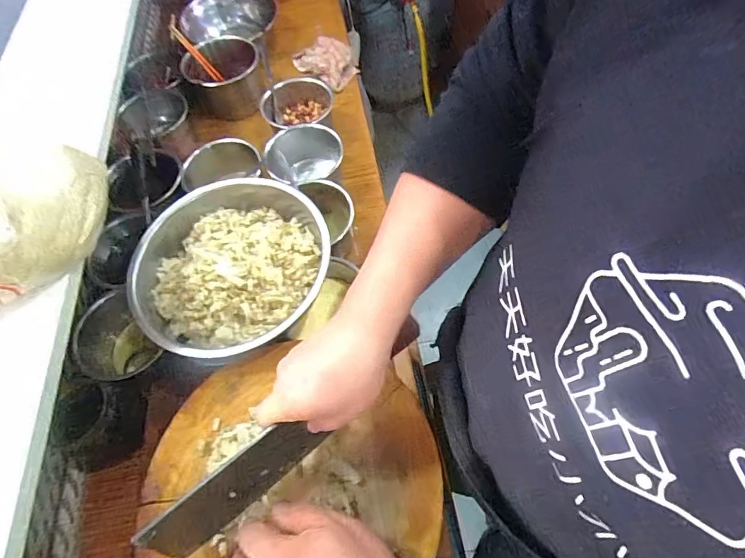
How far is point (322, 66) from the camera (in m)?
0.927
